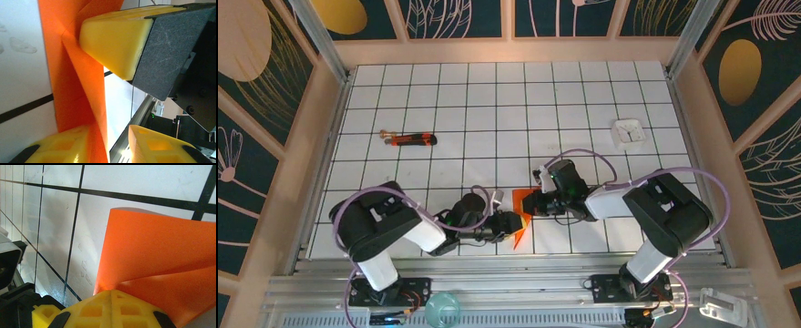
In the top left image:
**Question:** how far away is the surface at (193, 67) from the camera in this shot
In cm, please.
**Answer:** 9.0cm

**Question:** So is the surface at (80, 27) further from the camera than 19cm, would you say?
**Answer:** No

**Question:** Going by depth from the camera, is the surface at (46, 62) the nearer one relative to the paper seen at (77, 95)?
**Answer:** Yes

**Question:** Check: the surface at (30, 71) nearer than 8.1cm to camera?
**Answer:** Yes

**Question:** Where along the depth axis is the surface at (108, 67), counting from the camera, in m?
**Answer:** 0.076m

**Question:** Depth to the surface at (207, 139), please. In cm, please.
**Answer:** 27.5cm

